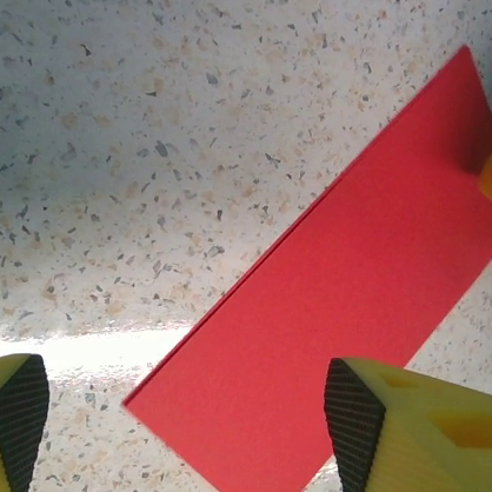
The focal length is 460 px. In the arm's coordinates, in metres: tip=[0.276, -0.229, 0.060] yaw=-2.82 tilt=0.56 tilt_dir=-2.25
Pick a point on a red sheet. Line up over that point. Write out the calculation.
Red sheet: pixel (372, 267)
Going straight down, the gripper lands at: (109, 296)
Error right in the picture: about 0.109 m
Error up in the picture: about -0.006 m, after correcting for the viewing angle (in raw pixels, the point is above the landing spot)
Picture right, in the arm's axes = (cos(yaw), sin(yaw)) = (cos(-2.82), sin(-2.82)) = (-0.949, -0.316)
Picture up, in the arm's axes = (-sin(yaw), cos(yaw)) = (0.316, -0.949)
Move = error right * picture right + error up * picture up = 0.109 * (-0.949, -0.316) + (-0.006) * (0.316, -0.949) = (-0.105, -0.029) m
New position = tip + move = (0.276, -0.229) + (-0.105, -0.029) = (0.171, -0.258) m
Distance to move = sqrt((-0.105)^2 + (-0.029)^2) = 0.109 m
Lined up to begin with (within 0.02 m)? 0.109 >= 0.02, so no
